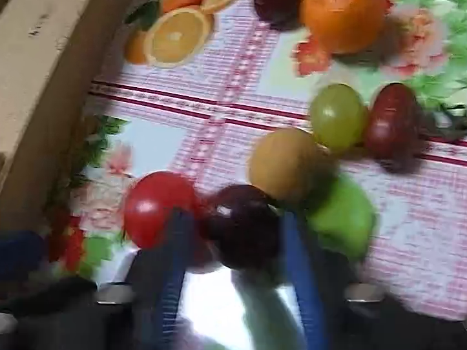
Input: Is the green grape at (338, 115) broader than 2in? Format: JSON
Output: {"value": false}
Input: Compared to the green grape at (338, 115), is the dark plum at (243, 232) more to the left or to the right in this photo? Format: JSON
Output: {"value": "left"}
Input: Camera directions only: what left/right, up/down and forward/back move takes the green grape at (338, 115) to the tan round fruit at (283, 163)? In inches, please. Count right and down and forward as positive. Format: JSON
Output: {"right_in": -0.8, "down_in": 0.6, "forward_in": -0.2}
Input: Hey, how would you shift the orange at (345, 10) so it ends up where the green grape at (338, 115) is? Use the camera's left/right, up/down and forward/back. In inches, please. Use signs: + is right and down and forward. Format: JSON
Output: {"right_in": -0.3, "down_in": 1.6, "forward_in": -0.5}
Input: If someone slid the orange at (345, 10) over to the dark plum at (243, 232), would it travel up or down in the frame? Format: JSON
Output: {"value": "down"}
